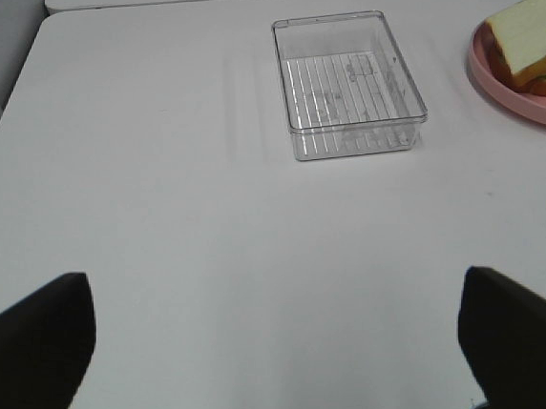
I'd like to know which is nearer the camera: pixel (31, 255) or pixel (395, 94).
Pixel (31, 255)

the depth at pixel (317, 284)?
~39.4 cm

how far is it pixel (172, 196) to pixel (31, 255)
~13.1 cm

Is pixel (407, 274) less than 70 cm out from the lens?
Yes

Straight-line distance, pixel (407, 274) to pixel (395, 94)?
~22.1 cm

